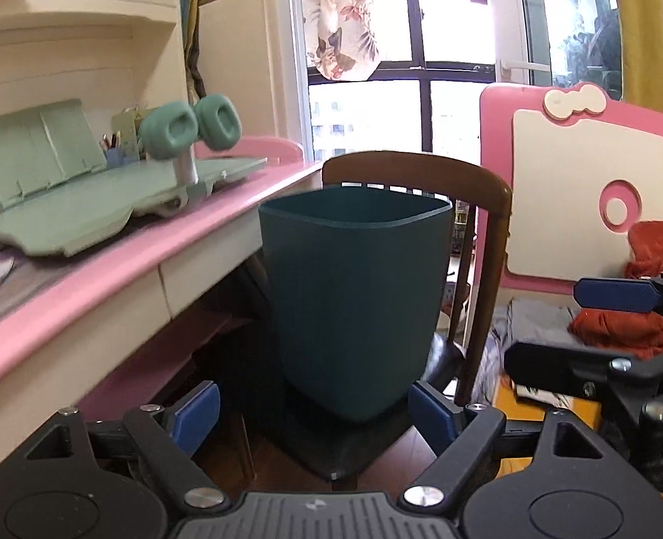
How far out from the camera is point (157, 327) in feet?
1.324

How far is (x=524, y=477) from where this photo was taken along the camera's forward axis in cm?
5.8

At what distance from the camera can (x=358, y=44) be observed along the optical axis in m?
1.780

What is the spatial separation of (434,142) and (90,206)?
231.1 centimetres

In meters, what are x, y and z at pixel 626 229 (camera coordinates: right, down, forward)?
(0.654, -0.106, 0.646)

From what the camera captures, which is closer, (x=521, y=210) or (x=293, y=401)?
(x=293, y=401)

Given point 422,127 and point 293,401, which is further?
point 422,127

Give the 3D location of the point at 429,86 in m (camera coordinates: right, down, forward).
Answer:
(0.637, -1.193, 2.186)

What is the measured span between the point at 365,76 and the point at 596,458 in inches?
84.60

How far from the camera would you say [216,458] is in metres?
0.946

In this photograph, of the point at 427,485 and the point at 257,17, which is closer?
the point at 427,485

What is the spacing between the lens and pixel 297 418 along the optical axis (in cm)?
52.9

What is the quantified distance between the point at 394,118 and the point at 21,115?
221.9 cm

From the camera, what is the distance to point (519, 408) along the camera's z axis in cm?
55.3

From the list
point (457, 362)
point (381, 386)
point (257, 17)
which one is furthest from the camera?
point (257, 17)

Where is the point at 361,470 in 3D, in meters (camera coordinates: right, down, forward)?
(0.043, 0.267, 0.454)

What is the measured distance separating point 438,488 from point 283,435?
493 mm

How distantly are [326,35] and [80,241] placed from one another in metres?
1.915

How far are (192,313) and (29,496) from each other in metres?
1.232

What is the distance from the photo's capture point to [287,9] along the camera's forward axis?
876mm

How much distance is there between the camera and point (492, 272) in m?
0.605

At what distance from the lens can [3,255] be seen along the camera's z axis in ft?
1.377

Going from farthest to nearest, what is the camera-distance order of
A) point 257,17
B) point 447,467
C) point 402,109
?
point 402,109 → point 257,17 → point 447,467
